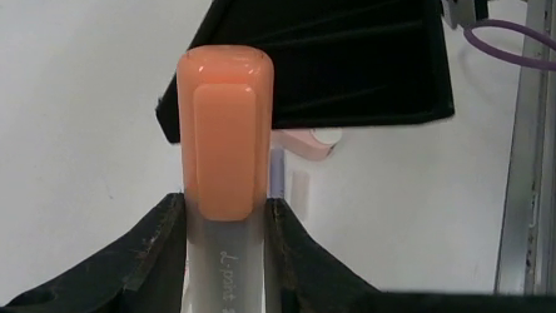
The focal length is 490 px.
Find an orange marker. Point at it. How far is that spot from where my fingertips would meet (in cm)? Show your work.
Where the fingertips would meet: pixel (223, 207), depth ≈ 14.9 cm
Orange marker: pixel (226, 82), depth ≈ 11.8 cm
Forward = object depth - fingertip depth = 11.8 - 14.9 = -3.1 cm
Right of the fingertips ≈ 0.2 cm
Down from the fingertips ≈ -3.4 cm
Distance = √(forward² + right² + down²) = √((-3.1)² + 0.2² + (-3.4)²) = 4.6 cm
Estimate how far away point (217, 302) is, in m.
0.148
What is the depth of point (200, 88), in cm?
11.9
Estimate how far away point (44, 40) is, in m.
0.418
